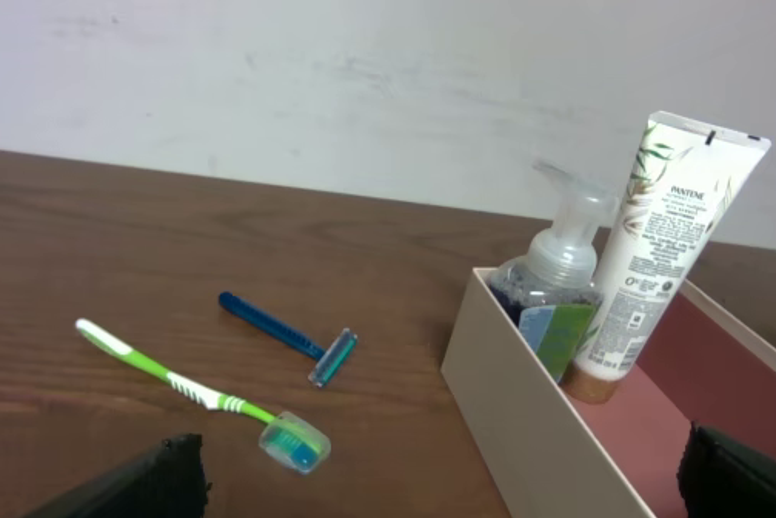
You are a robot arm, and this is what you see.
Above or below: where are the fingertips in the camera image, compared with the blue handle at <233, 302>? Below
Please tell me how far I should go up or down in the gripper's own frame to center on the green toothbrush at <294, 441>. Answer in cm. Down: 13.8 centimeters
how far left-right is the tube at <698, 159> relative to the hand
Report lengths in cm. Right: 15.8 centimeters
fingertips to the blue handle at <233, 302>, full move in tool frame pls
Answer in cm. Left: 15.3 centimeters; down: 11.1 centimeters; forward: 26.2 centimeters
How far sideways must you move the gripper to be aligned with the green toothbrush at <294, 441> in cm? Left: 8.0 centimeters
